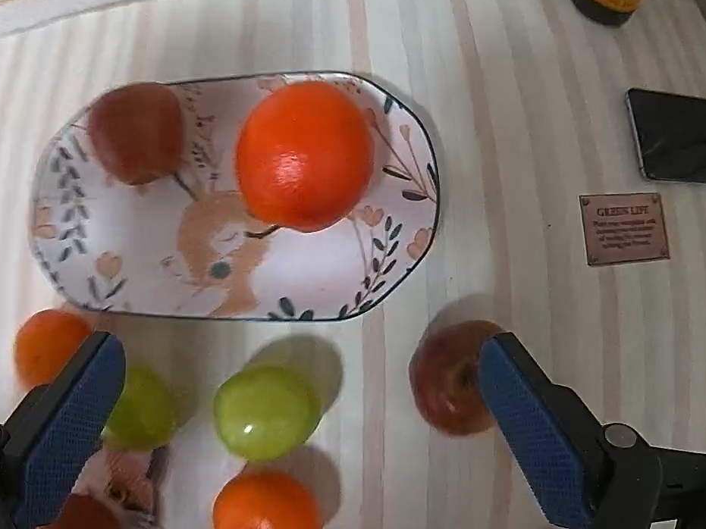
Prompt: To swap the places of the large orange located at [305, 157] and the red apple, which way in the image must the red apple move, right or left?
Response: right

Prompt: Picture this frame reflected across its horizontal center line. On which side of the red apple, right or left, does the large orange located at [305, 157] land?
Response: right

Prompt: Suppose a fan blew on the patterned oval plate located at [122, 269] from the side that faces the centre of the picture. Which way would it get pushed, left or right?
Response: left

